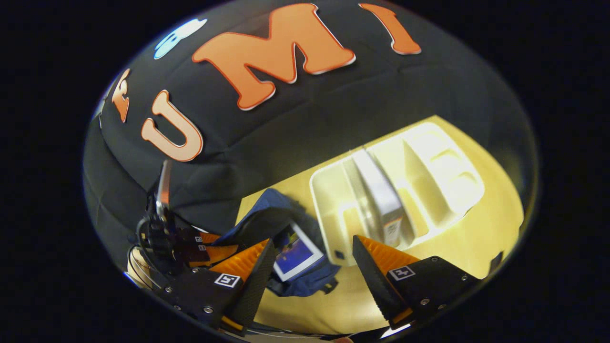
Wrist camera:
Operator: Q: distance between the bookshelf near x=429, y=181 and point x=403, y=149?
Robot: Around 10.8 cm
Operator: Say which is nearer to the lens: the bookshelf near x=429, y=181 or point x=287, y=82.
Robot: The bookshelf near x=429, y=181
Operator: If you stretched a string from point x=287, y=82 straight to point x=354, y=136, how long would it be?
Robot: Around 33.1 cm
